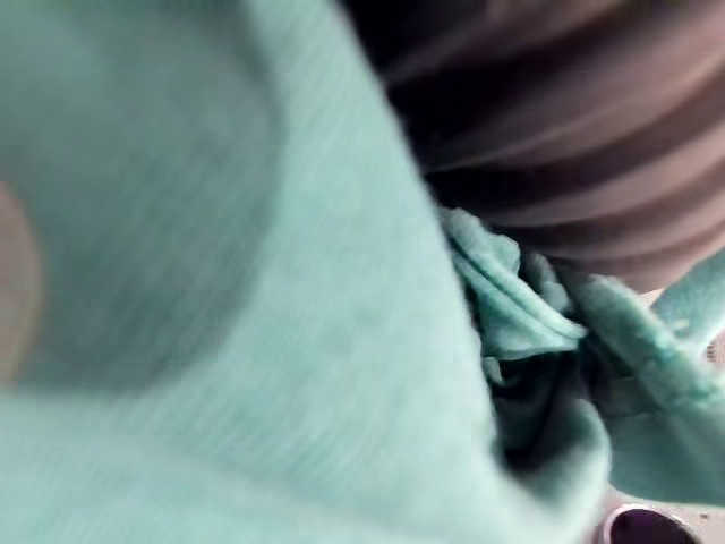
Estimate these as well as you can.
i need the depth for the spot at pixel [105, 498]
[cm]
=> That's 3.6 centimetres.
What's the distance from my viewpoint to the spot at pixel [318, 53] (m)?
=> Around 0.041 metres.
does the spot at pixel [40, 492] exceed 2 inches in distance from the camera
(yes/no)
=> no
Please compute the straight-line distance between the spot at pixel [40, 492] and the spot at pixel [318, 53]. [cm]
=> Approximately 5.2 centimetres.
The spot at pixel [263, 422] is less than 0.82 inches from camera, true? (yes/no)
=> no
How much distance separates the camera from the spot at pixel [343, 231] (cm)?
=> Estimated at 5.0 centimetres.
